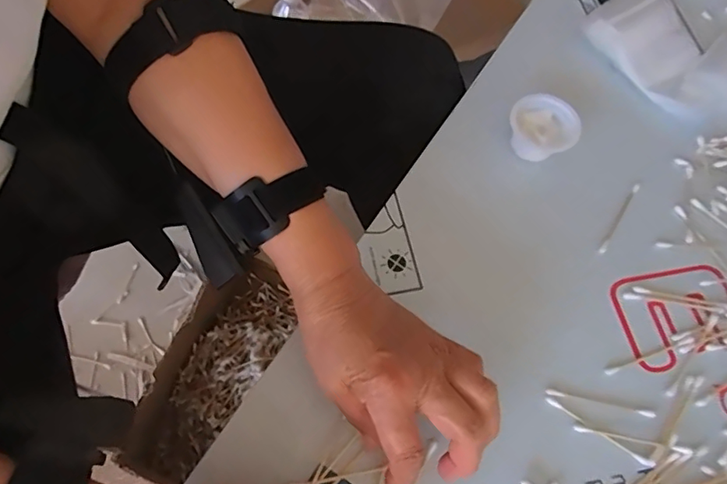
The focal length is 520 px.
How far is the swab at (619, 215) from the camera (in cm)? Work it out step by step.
Endpoints: (637, 183), (599, 254)
True size ≈ 6.3 cm
Size in the image = √((637 − 599)² + (254 − 183)²) = 81 px
Depth = focal length × true size / size in the image = 520 × 6.3 / 81 = 40.4 cm
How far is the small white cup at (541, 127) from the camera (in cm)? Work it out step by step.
Endpoints: (509, 125), (581, 125)
True size ≈ 5.8 cm
Size in the image = 581 − 509 = 72 px
Depth = focal length × true size / size in the image = 520 × 5.8 / 72 = 41.9 cm
